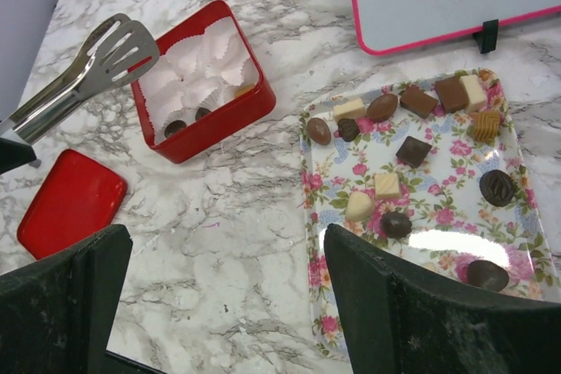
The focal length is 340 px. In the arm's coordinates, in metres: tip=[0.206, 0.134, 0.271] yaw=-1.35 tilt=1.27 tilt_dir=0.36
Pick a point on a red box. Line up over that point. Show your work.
Red box: pixel (252, 105)
Going straight down, the gripper lands at: (329, 282)
Gap right in the picture ≈ -0.068 m
Gap up in the picture ≈ 0.224 m
Picture right, in the arm's axes = (cos(yaw), sin(yaw)) = (cos(-1.35), sin(-1.35)) = (0.219, -0.976)
Picture up, in the arm's axes = (-sin(yaw), cos(yaw)) = (0.976, 0.219)
Move = gap right × picture right + gap up × picture up = -0.068 × (0.219, -0.976) + 0.224 × (0.976, 0.219) = (0.204, 0.115) m
Target = tip + move = (0.206, 0.134) + (0.204, 0.115) = (0.410, 0.249) m
Distance to move = √(0.204² + 0.115²) = 0.234 m
Lined up before the move (within 0.02 m)? 0.234 ≥ 0.02, so no
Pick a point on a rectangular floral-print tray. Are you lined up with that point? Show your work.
Rectangular floral-print tray: pixel (465, 230)
Going straight down, the gripper lands at: (329, 282)
Gap right in the picture ≈ 0.139 m
Gap up in the picture ≈ 0.043 m
Picture right, in the arm's axes = (cos(yaw), sin(yaw)) = (cos(-1.35), sin(-1.35)) = (0.219, -0.976)
Picture up, in the arm's axes = (-sin(yaw), cos(yaw)) = (0.976, 0.219)
Move = gap right × picture right + gap up × picture up = 0.139 × (0.219, -0.976) + 0.043 × (0.976, 0.219) = (0.072, -0.126) m
Target = tip + move = (0.206, 0.134) + (0.072, -0.126) = (0.278, 0.008) m
Distance to move = √(0.072² + (-0.126)²) = 0.145 m
Lined up (within 0.02 m)? 0.145 ≥ 0.02, so no
